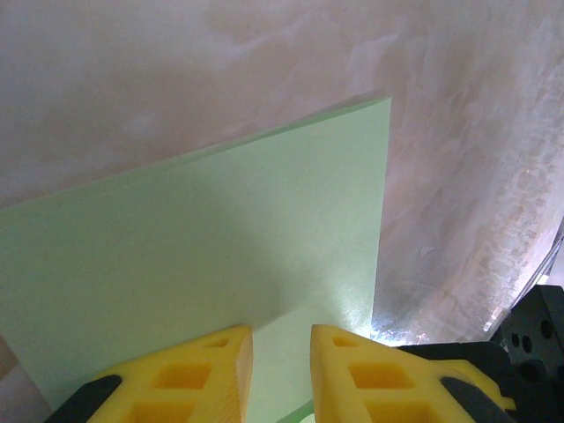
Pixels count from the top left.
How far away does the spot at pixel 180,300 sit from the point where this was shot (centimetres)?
Roughly 7 centimetres

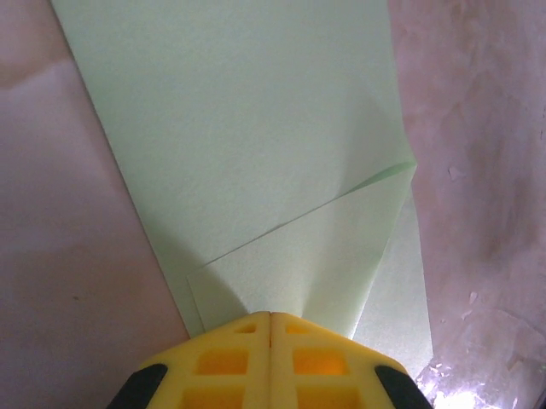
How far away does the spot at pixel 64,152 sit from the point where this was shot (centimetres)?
Roughly 6 centimetres

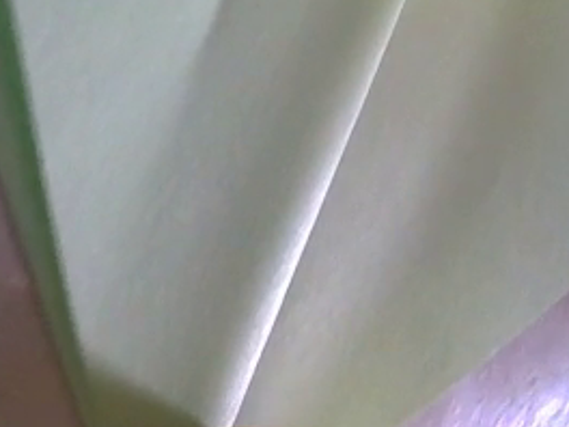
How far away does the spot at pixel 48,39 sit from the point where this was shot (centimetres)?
Roughly 7 centimetres

